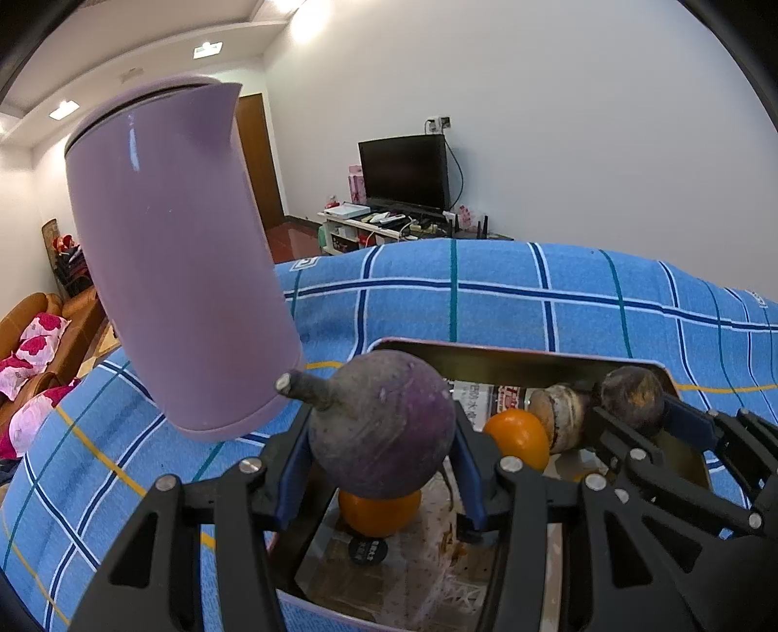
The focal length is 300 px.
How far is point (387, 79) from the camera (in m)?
1.472
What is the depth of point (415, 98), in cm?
141.1
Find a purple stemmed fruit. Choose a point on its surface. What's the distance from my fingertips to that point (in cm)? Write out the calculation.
Where the fingertips would meet: at (381, 410), depth ~ 13.1 cm
Purple stemmed fruit: at (382, 417), depth ~ 8.1 cm
Ahead = object depth - fingertip depth = 8.1 - 13.1 = -5.0 cm
Right of the fingertips ~ 0.0 cm
Down from the fingertips ~ -1.1 cm
Distance = sqrt(ahead**2 + right**2 + down**2) = sqrt((-5.0)**2 + 0.0**2 + (-1.1)**2) = 5.1 cm
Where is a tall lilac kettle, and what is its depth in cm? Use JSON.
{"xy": [171, 233], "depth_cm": 11.7}
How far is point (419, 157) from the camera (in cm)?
147.4
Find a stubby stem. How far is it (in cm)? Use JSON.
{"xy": [295, 385], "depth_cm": 7.9}
